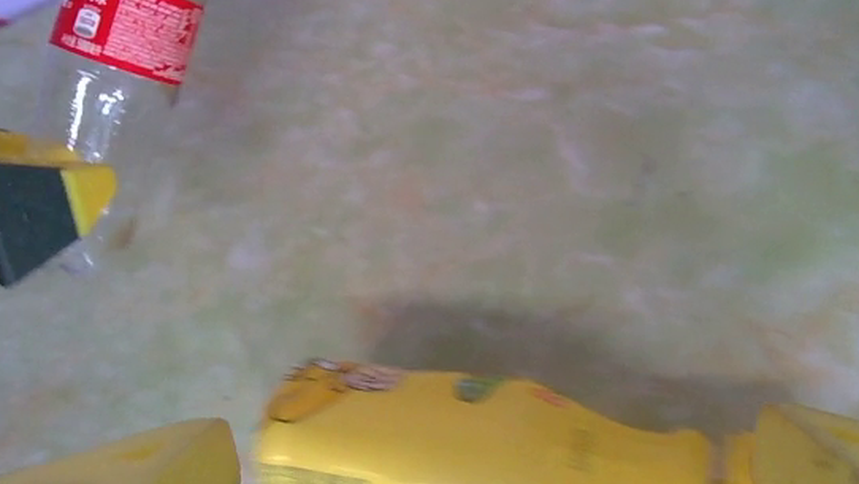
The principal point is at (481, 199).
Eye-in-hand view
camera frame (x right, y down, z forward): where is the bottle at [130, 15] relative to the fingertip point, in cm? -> (-17.4, -12.7, 20.8)
